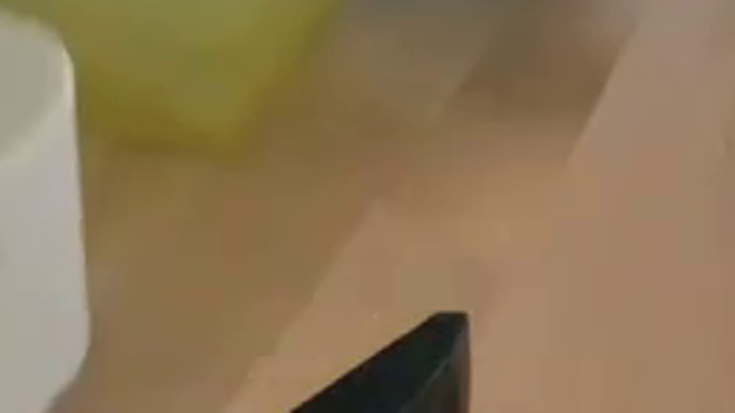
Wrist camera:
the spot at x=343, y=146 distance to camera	0.310 m
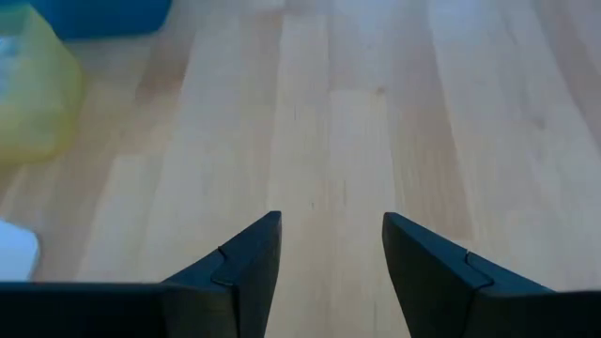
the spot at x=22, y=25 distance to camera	0.268 m
